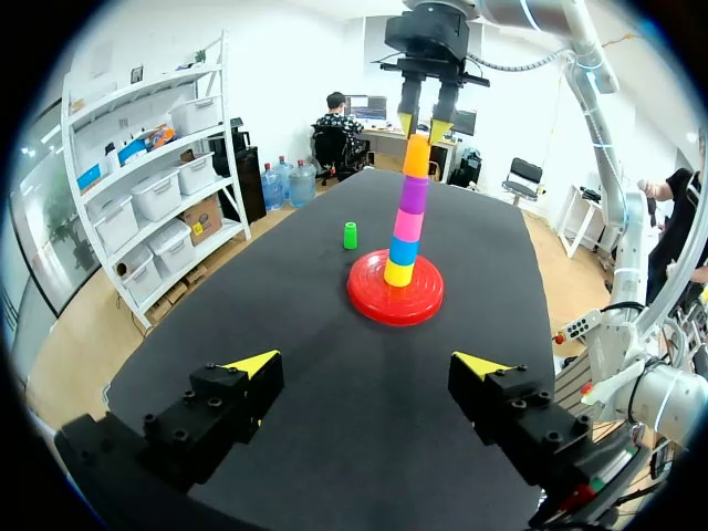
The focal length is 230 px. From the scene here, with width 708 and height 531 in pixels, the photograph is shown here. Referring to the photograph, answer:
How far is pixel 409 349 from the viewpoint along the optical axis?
32.2cm

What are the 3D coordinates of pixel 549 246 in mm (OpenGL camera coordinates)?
(2063, 271, -2005)

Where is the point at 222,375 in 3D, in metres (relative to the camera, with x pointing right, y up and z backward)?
(-0.051, -0.038, -0.066)

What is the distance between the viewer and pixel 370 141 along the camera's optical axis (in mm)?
2627

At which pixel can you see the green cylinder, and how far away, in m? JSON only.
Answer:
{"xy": [351, 236], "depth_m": 0.486}

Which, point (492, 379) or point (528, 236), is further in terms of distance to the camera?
point (528, 236)

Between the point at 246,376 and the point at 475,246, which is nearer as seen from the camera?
the point at 246,376

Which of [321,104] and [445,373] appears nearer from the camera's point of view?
[445,373]

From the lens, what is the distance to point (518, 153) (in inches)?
92.32

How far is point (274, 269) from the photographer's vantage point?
441mm

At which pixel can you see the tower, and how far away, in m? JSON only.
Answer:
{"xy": [406, 221], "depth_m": 0.320}

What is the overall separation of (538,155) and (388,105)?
7.167 ft

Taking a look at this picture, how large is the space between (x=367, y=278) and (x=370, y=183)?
1.838 ft

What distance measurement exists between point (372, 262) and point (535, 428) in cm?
40.2

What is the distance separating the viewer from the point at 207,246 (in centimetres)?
144.7

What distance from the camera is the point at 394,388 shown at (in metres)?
0.27

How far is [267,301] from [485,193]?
327.2 cm

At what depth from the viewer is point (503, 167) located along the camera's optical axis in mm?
2533

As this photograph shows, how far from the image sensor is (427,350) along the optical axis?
0.32m
